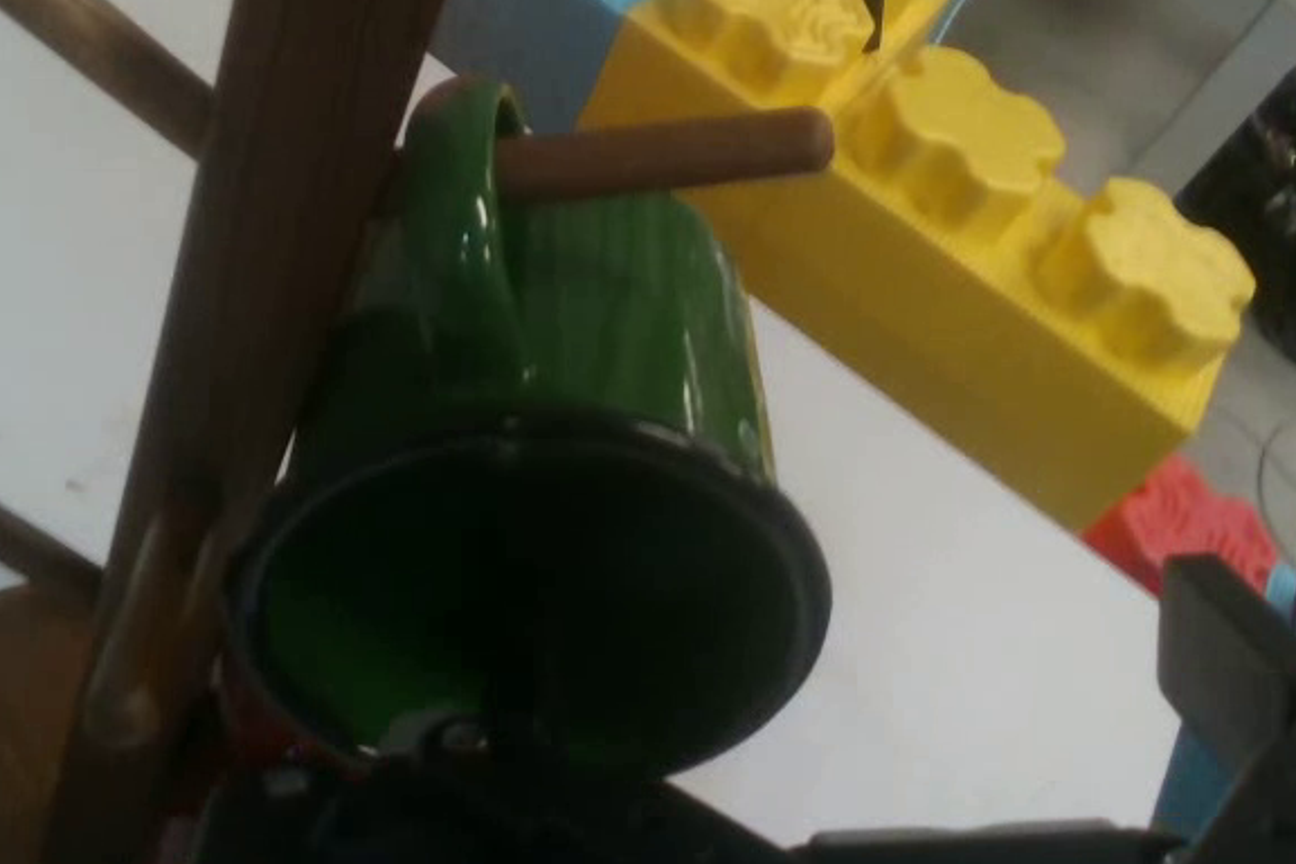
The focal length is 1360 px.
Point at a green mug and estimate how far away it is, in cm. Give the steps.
Location: (532, 367)
Endpoints: (318, 378), (826, 575)
Span in the image = sqrt((826 - 318)^2 + (575 - 378)^2) = 545 px
Actual span: about 8.1 cm
Distance = focal length * actual span / span in the image = 1360 * 8.1 / 545 = 20.2 cm
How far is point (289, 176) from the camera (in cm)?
17.3
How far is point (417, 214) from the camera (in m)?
0.175
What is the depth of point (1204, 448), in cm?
166.3
